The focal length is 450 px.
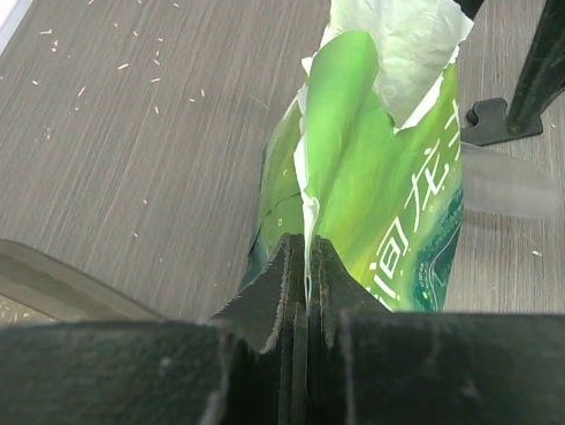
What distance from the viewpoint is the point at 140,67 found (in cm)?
51.4

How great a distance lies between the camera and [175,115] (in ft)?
1.595

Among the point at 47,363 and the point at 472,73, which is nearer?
the point at 47,363

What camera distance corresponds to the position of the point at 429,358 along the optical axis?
0.032 meters

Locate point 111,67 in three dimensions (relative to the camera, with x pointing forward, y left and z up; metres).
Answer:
(0.518, 0.194, 0.165)

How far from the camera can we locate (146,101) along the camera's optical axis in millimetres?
496

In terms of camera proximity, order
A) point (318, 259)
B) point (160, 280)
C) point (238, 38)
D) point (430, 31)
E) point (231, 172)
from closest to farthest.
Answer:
point (318, 259) < point (430, 31) < point (160, 280) < point (231, 172) < point (238, 38)

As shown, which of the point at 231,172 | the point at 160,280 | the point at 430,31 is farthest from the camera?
the point at 231,172

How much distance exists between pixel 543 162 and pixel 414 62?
302 mm

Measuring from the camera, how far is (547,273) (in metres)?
0.390

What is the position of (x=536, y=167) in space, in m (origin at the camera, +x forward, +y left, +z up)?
(0.428, -0.252, 0.044)

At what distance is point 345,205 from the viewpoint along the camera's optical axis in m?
0.172

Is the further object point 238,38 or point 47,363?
point 238,38

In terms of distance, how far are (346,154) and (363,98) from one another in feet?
0.071

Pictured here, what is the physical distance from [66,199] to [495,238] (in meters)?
0.416

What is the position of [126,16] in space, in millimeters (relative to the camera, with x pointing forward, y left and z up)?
(545, 188, 236)

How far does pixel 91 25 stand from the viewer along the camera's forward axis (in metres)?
0.545

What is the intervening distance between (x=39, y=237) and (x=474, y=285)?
0.408m

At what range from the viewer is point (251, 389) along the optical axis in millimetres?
43

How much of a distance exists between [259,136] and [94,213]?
0.583 feet

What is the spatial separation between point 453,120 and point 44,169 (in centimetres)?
41.3

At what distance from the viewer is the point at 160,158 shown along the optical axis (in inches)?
18.45
